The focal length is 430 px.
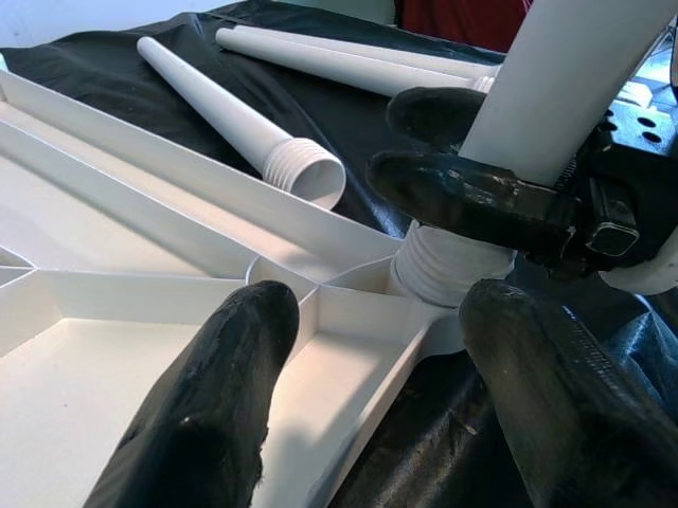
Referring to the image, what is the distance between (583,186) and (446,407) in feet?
0.356

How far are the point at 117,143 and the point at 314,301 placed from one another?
0.761 ft

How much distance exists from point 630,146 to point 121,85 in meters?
0.484

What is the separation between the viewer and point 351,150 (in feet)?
1.189

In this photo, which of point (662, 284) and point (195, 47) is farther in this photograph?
point (195, 47)

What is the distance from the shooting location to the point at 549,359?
6.8 centimetres

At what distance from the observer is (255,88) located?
452 mm

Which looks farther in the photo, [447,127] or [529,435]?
[447,127]

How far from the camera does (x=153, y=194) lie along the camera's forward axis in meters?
0.294

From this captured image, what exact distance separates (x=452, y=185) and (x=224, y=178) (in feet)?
0.589

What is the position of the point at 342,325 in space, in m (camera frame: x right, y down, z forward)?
(0.000, 0.034, 0.195)

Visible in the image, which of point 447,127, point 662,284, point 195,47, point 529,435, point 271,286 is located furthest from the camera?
point 195,47

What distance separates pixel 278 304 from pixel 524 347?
4.9cm

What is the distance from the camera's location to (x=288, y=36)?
49.9 cm

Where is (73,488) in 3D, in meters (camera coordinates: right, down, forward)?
(-0.098, 0.087, 0.157)

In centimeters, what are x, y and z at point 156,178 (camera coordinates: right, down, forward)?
(-13.3, -5.3, 30.8)

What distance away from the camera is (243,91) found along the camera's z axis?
0.447 m

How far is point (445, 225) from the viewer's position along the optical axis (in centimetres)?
14.4

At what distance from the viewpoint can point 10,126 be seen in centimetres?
30.8

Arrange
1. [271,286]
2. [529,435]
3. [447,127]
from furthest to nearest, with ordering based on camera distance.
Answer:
[447,127] > [271,286] > [529,435]

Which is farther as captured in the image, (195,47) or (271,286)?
(195,47)

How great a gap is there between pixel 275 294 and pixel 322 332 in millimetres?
107

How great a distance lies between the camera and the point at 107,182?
26.5 cm
